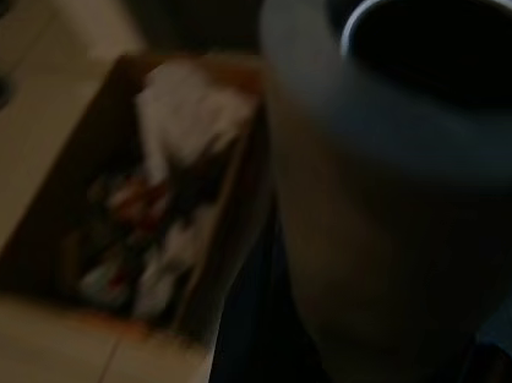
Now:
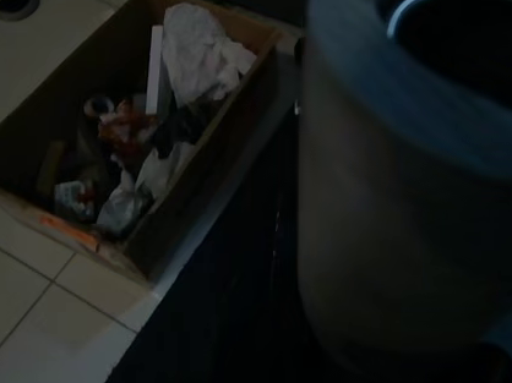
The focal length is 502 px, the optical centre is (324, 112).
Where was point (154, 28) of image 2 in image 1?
[141, 96]
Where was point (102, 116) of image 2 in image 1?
[111, 198]
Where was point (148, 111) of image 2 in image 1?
[155, 181]
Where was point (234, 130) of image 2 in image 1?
[246, 178]
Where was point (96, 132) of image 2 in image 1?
[107, 216]
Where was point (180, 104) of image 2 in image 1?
[185, 165]
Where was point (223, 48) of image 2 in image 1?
[215, 97]
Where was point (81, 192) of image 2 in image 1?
[108, 280]
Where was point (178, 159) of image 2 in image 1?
[202, 223]
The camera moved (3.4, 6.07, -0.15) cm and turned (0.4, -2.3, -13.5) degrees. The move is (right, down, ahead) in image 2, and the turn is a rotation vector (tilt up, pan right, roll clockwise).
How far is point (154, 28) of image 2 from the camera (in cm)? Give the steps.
Same point in image 1: (141, 96)
Lens distortion: small
Without the rotation = (141, 96) rotated by (-0.4, 2.3, 13.5) degrees = (172, 60)
Parallax in y = 60 - 28 = 32 px
Pixels from centre = 60 - 112 = -52 px
Depth = (focal length · move down - pixels from centre · move ahead) / parallax = (502 · 6.07 - (-52) · (-0.15)) / 32 = (3047.14 - 7.8) / 32 = 3039.34 / 32 = 95.0 cm
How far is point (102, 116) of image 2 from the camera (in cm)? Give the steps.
Same point in image 1: (111, 198)
Lens distortion: small
Without the rotation = (111, 198) rotated by (-0.4, 2.3, 13.5) degrees = (120, 151)
Parallax in y = 151 - 116 = 35 px
Pixels from centre = 151 - 112 = 39 px
Depth = (focal length · move down - pixels from centre · move ahead) / parallax = (502 · 6.07 - 39 · (-0.15)) / 35 = (3047.14 - (-5.85)) / 35 = 3052.99 / 35 = 87.2 cm
